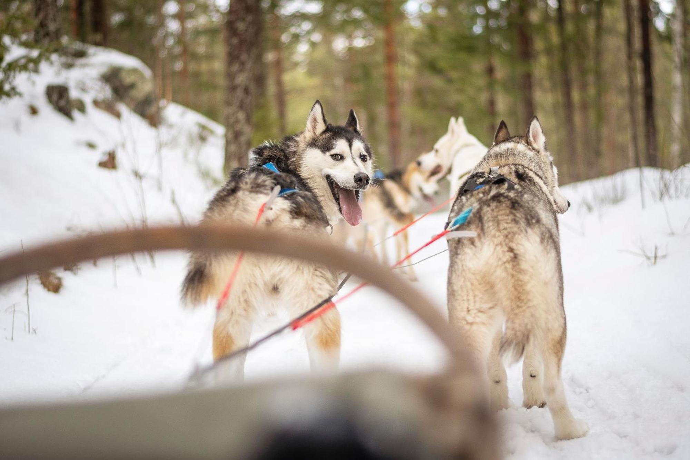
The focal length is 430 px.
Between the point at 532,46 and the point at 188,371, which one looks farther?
the point at 532,46

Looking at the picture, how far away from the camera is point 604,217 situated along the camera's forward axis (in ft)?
19.3

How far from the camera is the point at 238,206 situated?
2.28 metres

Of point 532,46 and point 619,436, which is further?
point 532,46

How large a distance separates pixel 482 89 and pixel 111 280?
13988mm

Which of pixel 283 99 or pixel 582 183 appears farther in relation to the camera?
pixel 283 99

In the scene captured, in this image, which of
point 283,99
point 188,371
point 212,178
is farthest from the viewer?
point 283,99

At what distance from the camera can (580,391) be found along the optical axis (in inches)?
108

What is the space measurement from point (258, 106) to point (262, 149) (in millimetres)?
8024

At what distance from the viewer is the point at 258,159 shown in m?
3.10

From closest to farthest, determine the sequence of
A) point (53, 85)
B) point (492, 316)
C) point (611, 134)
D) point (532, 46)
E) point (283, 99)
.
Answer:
1. point (492, 316)
2. point (53, 85)
3. point (532, 46)
4. point (283, 99)
5. point (611, 134)

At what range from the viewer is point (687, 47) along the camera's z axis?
31.8 ft

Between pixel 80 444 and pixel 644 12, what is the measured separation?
1225 centimetres

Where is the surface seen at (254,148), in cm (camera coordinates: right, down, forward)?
(-69, -61, 327)

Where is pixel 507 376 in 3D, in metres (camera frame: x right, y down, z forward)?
(1.17, 1.06, 3.11)

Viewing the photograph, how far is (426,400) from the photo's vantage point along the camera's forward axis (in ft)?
2.46

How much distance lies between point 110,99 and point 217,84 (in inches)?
451

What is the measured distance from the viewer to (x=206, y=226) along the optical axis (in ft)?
2.58

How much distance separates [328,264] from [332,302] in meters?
1.53

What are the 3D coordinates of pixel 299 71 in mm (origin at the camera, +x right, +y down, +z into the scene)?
(-2582, -8994, 24578)

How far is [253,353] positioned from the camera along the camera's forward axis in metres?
3.75

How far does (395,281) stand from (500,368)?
2083 millimetres

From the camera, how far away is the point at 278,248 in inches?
31.0
